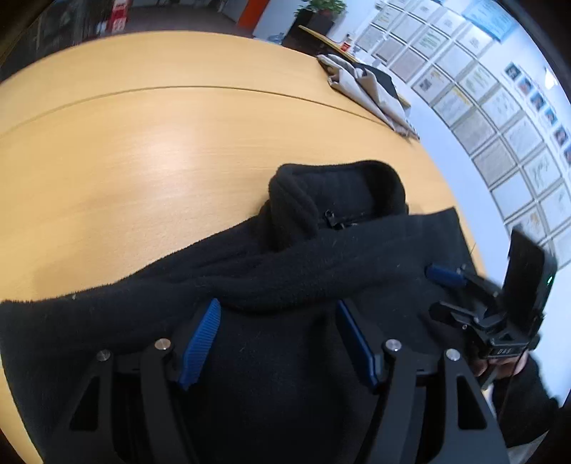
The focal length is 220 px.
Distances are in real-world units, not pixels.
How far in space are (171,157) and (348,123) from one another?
1.015ft

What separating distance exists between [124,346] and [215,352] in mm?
51

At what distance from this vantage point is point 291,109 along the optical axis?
270 mm

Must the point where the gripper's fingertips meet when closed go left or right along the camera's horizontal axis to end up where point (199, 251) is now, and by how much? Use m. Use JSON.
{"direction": "left", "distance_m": 0.050}

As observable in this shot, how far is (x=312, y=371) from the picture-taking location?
0.381 ft

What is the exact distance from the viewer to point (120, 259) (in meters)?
0.114

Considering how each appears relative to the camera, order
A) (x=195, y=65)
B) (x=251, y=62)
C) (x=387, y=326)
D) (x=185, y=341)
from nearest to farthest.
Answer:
1. (x=185, y=341)
2. (x=387, y=326)
3. (x=195, y=65)
4. (x=251, y=62)

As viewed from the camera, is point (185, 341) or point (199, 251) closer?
point (185, 341)

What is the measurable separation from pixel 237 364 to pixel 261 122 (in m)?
0.240

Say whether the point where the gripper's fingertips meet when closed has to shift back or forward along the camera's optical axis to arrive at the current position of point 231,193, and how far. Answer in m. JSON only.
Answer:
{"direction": "forward", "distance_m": 0.039}

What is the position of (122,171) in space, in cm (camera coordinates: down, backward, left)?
(-5.8, -13.6, 12.3)

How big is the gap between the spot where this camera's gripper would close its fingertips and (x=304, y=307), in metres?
0.019

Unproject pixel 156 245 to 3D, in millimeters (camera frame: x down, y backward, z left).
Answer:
(1, -129, 79)

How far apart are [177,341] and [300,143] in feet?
0.778

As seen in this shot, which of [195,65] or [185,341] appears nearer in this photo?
[185,341]

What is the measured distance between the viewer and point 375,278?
153 mm

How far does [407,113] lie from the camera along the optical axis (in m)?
1.255

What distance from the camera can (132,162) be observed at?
14.2cm

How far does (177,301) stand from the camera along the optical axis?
0.109 metres

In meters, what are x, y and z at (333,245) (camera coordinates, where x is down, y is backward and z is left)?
(0.001, -0.141, -0.037)

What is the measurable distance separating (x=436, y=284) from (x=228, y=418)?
0.222 meters

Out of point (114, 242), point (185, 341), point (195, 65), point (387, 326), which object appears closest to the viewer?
point (185, 341)

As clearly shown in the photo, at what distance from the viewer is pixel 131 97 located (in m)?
0.166

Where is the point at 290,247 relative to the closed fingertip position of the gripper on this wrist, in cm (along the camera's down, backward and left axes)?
(-3.3, -1.2, -0.9)

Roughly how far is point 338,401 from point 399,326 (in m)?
0.081

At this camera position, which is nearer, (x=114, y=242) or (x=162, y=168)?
(x=114, y=242)

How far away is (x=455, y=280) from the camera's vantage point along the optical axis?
16.6 centimetres
